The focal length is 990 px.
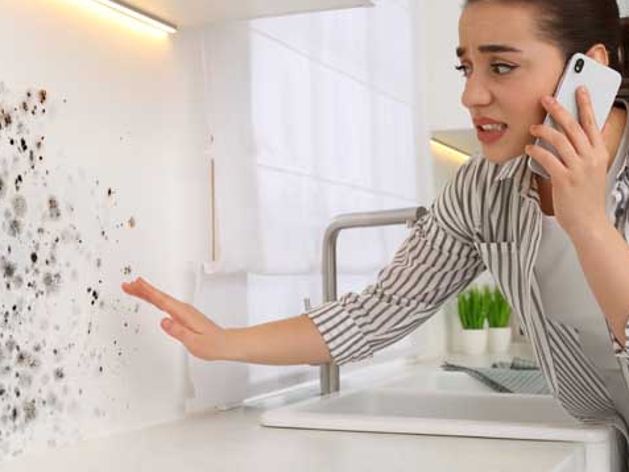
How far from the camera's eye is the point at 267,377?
1.69 metres

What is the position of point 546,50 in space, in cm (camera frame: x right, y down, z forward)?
(26, -21, 113)

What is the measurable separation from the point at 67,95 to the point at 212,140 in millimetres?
311

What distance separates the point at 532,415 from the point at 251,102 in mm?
684

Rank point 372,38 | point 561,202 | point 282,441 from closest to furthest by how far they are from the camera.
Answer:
point 561,202, point 282,441, point 372,38

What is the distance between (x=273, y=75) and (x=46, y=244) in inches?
24.8

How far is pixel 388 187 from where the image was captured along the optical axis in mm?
2288

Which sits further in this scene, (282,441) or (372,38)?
(372,38)

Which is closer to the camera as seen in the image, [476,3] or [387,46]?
[476,3]

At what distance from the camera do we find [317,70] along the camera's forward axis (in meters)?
1.91

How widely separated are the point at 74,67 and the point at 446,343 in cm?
182

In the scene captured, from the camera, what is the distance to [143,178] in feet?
4.62

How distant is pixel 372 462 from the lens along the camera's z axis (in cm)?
109

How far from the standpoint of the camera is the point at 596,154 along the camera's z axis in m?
1.07

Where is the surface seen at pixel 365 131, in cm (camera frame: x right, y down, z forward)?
(11, -23, 217)

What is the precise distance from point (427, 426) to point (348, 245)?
0.82 meters

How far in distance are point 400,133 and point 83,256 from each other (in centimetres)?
125

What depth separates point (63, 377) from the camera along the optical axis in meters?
1.22

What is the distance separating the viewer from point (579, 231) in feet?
3.45

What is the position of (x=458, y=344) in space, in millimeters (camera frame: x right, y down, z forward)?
(418, 317, 2890)

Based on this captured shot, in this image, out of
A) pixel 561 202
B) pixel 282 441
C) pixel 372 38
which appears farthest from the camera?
pixel 372 38

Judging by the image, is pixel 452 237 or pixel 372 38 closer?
pixel 452 237

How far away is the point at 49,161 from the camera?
1.22 m
